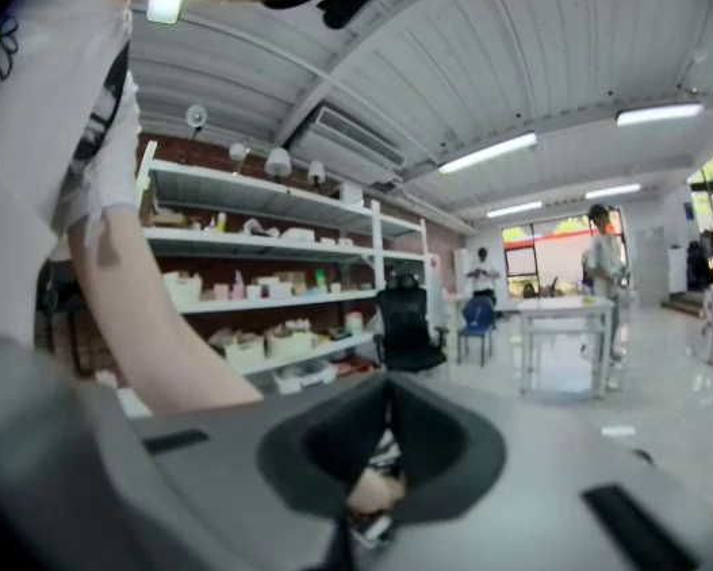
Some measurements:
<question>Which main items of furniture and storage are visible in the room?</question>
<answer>The room contains white shelving, chairs, and a white table.</answer>
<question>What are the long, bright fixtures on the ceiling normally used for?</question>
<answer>They are normally used to illuminate the room.</answer>
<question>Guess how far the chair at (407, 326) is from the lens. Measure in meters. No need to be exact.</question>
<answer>1.9 m</answer>
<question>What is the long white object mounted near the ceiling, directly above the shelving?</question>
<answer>An air conditioning unit</answer>
